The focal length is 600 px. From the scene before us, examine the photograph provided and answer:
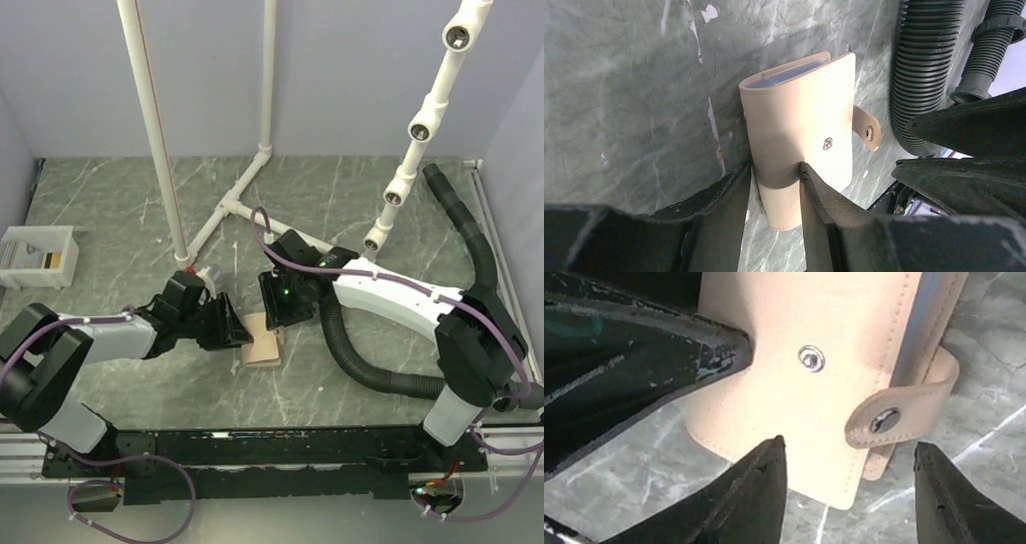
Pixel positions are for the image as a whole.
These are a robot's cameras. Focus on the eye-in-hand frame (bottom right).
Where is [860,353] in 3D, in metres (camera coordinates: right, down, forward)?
(0.022, -0.016, 0.173)

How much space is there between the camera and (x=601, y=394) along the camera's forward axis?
0.175 m

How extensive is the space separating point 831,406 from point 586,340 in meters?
0.072

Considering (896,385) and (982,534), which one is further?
(896,385)

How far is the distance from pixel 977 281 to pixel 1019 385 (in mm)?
39

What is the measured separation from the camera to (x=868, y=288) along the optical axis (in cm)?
16.2

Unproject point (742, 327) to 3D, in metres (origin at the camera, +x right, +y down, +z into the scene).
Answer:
(-0.013, -0.025, 0.192)

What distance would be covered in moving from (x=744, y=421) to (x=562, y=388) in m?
0.064

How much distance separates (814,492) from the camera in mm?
208

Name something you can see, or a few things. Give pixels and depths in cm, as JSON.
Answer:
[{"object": "holder", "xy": [813, 283], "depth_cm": 17.0}]

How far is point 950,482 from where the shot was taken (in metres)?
0.109

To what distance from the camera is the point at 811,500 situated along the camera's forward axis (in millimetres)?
254

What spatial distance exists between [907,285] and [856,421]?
0.040 metres

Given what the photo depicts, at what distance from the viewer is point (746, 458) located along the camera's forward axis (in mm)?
130

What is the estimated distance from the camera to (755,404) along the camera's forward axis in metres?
0.204

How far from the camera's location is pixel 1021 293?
0.575ft

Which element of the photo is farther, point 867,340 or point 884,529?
point 884,529

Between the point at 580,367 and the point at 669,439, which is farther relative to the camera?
the point at 669,439
